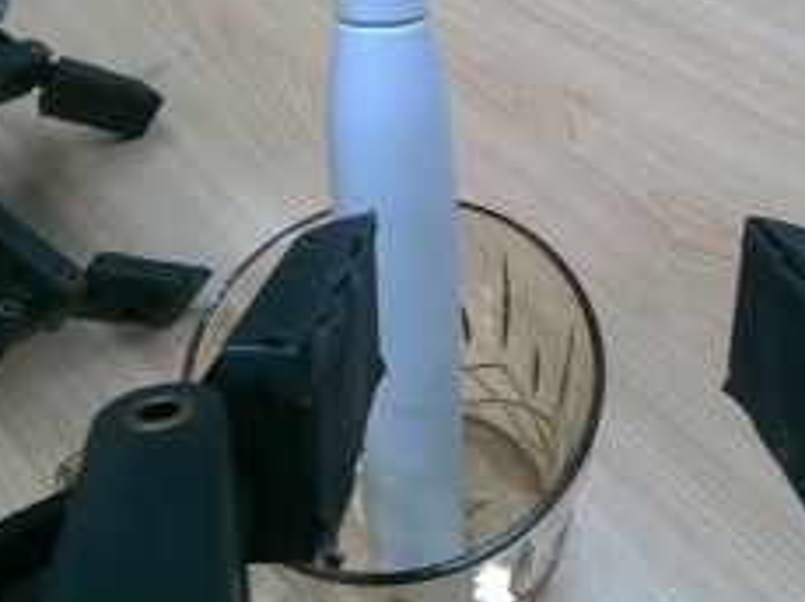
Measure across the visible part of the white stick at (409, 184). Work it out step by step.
Real span ≈ 2.2 cm
Endpoints: (334, 188), (453, 183)
Span in pixels = √((453 - 334)² + (188 - 183)²) = 119 px
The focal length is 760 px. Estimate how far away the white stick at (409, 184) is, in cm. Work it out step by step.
Depth = focal length · real span / span in pixels = 760 · 2.2 / 119 = 14.1 cm
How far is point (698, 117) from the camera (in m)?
0.317
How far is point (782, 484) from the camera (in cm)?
22.4
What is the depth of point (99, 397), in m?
0.245
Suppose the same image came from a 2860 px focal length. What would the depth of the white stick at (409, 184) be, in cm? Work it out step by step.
Depth = focal length · real span / span in pixels = 2860 · 2.2 / 119 = 52.9 cm
